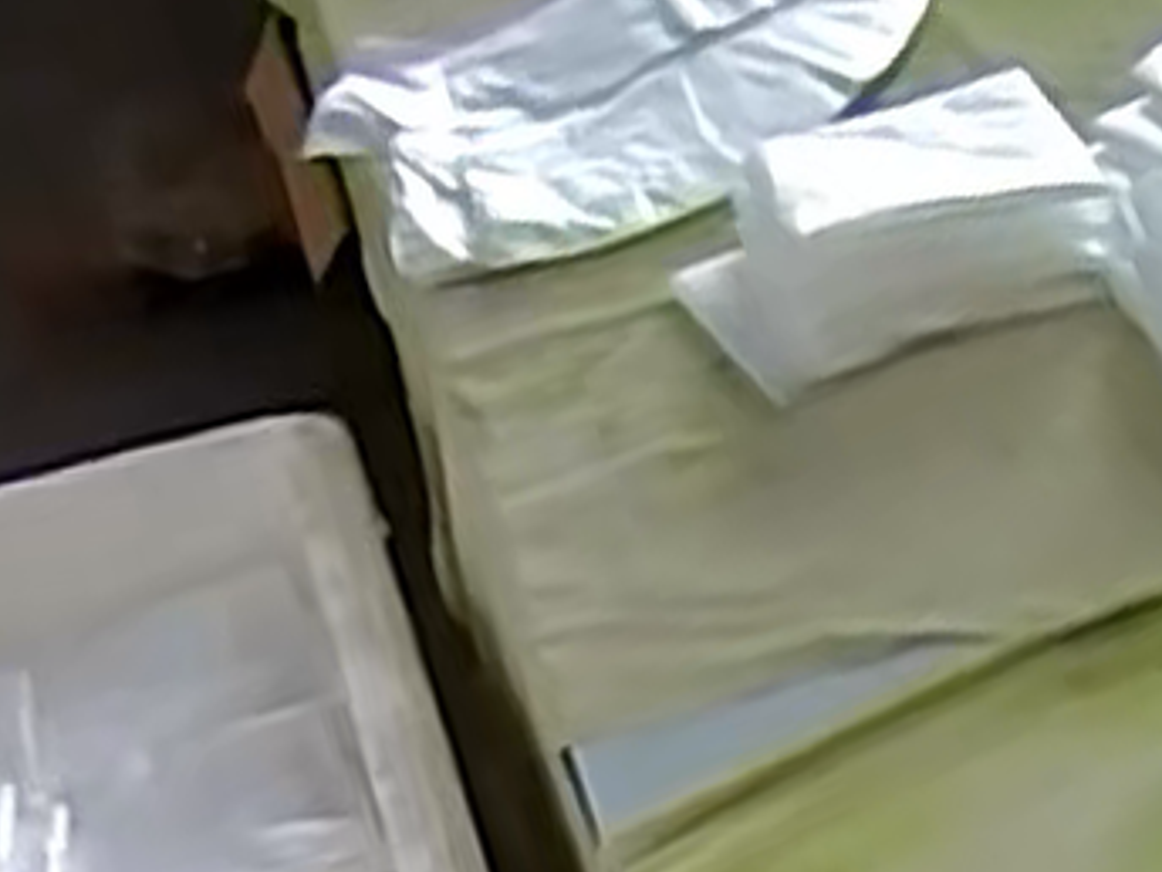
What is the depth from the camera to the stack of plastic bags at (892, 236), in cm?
66.2
